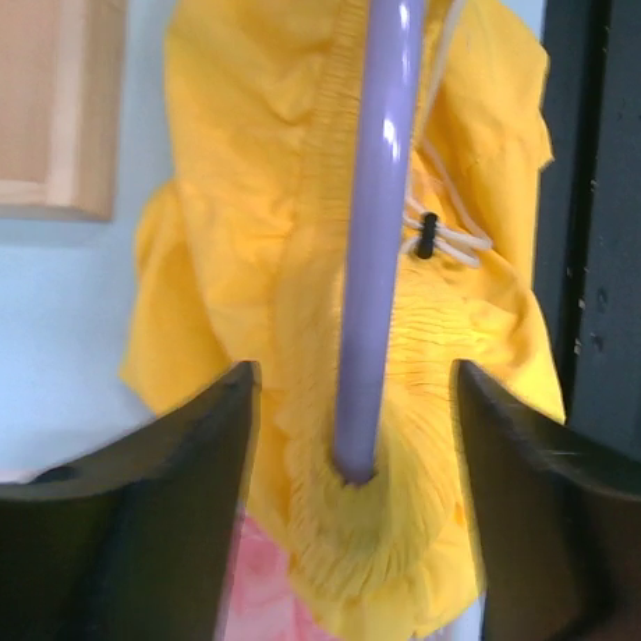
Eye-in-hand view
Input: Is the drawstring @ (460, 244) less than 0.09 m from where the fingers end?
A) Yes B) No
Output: B
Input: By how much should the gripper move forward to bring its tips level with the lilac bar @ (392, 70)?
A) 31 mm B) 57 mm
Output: A
